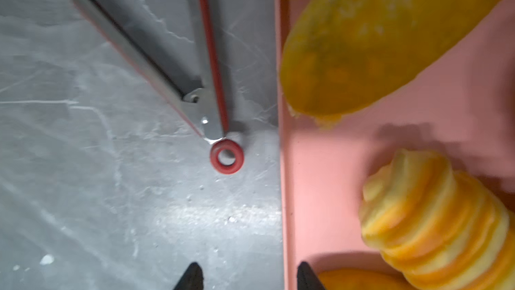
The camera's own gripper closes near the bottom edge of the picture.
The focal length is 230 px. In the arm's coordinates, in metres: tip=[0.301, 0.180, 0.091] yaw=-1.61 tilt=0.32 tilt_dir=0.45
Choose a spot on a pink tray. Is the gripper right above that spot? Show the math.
Pink tray: at (458, 111)
Spot straight below the gripper: (261, 193)
Offset right in the image ≈ 0.122 m
Offset up in the image ≈ 0.058 m
Image right, in the arm's axes = (cos(yaw), sin(yaw)) = (cos(-1.61), sin(-1.61)) = (-0.039, -0.999)
Image up, in the arm's axes = (-sin(yaw), cos(yaw)) = (0.999, -0.039)
Move = offset right × image right + offset up × image up = 0.122 × (-0.039, -0.999) + 0.058 × (0.999, -0.039) = (0.053, -0.124) m
New position = tip + move = (0.301, 0.180) + (0.053, -0.124) = (0.354, 0.056) m
Distance to move = √(0.053² + (-0.124)²) = 0.135 m
Lined up (within 0.02 m)? 0.135 ≥ 0.02, so no
